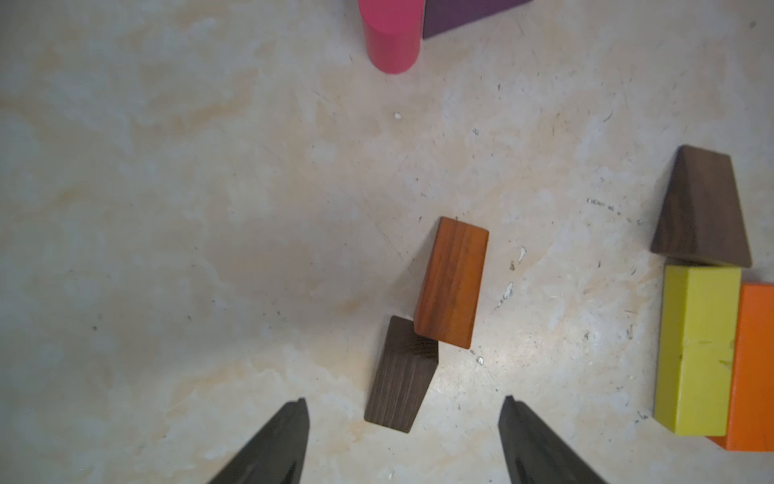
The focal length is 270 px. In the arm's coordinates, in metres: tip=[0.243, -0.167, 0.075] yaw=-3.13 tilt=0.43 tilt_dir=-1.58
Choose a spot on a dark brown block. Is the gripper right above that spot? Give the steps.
Dark brown block: pixel (402, 377)
Spot straight below the gripper: (395, 355)
Error right in the picture: about 0.003 m
Error up in the picture: about -0.012 m
Picture right, in the arm's axes = (cos(yaw), sin(yaw)) = (cos(-3.13), sin(-3.13)) = (-1.000, -0.012)
Picture up, in the arm's axes = (-sin(yaw), cos(yaw)) = (0.012, -1.000)
Move = error right * picture right + error up * picture up = 0.003 * (-1.000, -0.012) + (-0.012) * (0.012, -1.000) = (-0.003, 0.012) m
New position = tip + move = (0.243, -0.167) + (-0.003, 0.012) = (0.240, -0.155) m
Length of the move = sqrt((-0.003)^2 + 0.012^2) = 0.012 m
Lined up (within 0.02 m)? 0.012 < 0.02, so yes
